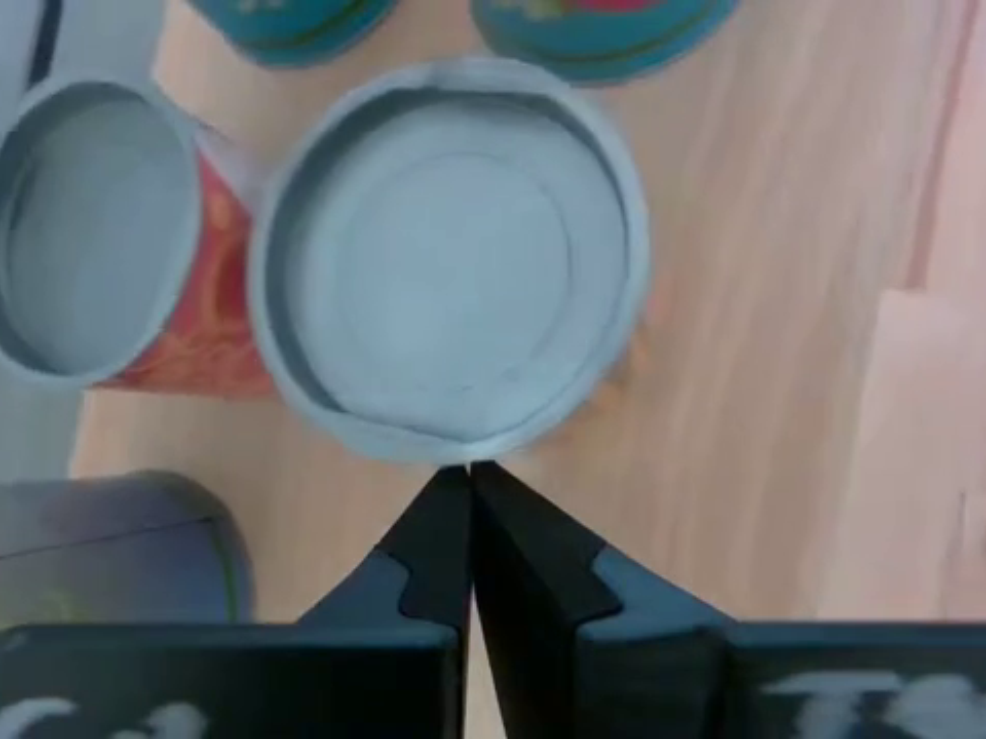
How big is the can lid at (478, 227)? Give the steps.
Physical size ~ 6.1 cm
Endpoints: (324, 423), (581, 97)
Apparent size = sqrt((581 - 324)**2 + (423 - 97)**2) = 415 px
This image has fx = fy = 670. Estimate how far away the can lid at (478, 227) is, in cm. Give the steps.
Depth = focal length * physical size / apparent size = 670 * 6.1 / 415 = 9.8 cm
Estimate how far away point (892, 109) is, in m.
0.132
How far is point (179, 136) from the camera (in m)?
0.125
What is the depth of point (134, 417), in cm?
19.7
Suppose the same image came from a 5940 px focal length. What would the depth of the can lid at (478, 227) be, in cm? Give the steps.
Depth = focal length * physical size / apparent size = 5940 * 6.1 / 415 = 87.3 cm
